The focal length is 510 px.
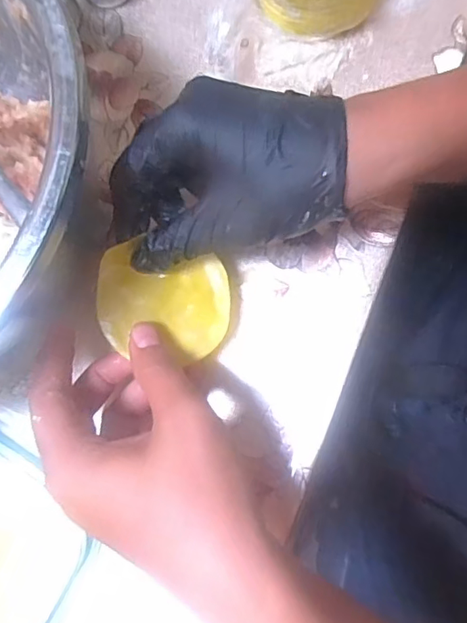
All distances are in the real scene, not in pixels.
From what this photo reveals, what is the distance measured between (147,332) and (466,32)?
0.880 feet

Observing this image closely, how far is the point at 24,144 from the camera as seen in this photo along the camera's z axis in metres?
0.321

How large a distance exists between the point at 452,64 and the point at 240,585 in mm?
312

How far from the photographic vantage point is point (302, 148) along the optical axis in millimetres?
217

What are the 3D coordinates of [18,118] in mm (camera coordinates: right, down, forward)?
(-123, -112, 309)

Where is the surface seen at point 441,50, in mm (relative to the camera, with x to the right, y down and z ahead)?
(130, -163, 307)

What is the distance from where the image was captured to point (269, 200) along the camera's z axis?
0.228 m

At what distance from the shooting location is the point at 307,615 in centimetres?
19.8

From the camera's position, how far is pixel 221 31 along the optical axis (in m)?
0.281

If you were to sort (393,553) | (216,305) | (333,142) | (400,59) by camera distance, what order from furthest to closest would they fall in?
(393,553)
(400,59)
(216,305)
(333,142)

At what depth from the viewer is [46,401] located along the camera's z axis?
243 millimetres

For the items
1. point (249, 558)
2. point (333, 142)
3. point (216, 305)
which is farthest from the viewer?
point (216, 305)

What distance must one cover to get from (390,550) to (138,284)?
0.300 metres

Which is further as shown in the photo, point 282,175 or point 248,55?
point 248,55

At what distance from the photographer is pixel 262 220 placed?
0.769 feet

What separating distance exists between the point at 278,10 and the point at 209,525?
0.283 metres

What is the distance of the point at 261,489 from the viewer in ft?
0.935

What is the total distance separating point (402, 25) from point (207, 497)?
29.9 centimetres

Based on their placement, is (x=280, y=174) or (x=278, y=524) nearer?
(x=280, y=174)

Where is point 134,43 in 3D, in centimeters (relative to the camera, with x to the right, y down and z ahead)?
(-6.3, -17.4, 33.8)

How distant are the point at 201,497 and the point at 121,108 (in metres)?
0.246

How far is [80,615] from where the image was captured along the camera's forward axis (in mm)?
314

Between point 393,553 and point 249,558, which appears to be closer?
point 249,558
